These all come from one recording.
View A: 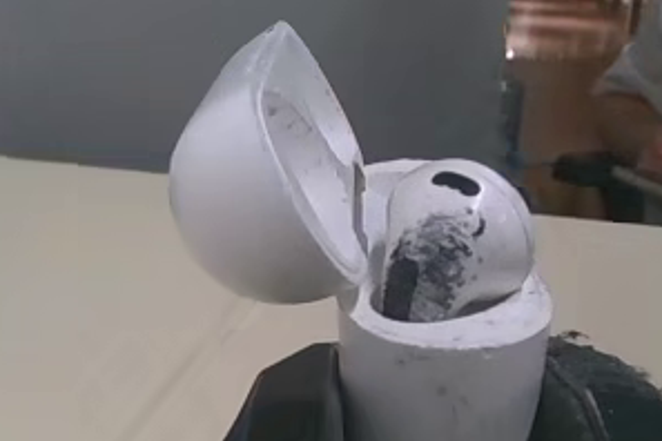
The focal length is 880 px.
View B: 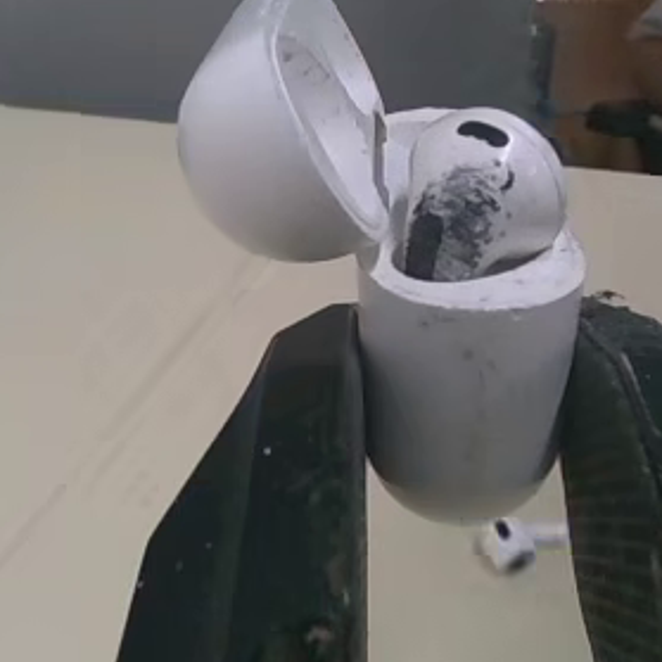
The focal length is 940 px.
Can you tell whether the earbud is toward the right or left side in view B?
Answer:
Right.
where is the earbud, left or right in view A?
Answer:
Right.
